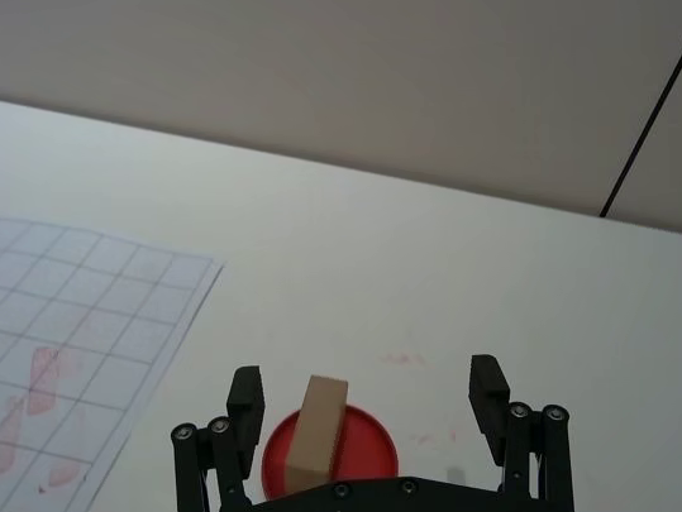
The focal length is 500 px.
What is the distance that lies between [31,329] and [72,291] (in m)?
0.032

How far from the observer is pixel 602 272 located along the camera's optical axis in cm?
35.6

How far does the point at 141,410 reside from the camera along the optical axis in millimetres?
273

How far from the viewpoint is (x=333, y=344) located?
30.8 cm

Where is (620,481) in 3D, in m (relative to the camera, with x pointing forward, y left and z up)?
(0.259, -0.148, -0.119)

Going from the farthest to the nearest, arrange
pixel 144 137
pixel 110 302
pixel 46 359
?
1. pixel 144 137
2. pixel 110 302
3. pixel 46 359

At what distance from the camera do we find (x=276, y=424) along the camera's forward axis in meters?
0.270

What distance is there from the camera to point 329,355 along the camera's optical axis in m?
0.302

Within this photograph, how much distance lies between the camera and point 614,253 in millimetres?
367

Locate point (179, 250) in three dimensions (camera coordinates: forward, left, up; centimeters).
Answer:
(34.8, 11.2, 0.4)

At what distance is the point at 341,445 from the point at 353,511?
14.9cm

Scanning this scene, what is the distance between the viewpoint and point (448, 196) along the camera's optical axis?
15.60 inches

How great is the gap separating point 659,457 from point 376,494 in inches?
9.42

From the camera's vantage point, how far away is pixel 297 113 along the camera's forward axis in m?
0.404

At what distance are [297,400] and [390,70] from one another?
23.9cm

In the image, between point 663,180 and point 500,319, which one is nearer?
point 500,319

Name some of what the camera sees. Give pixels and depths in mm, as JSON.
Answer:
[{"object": "stamp", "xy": [319, 430], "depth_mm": 212}]

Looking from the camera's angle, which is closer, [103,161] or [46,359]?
[46,359]
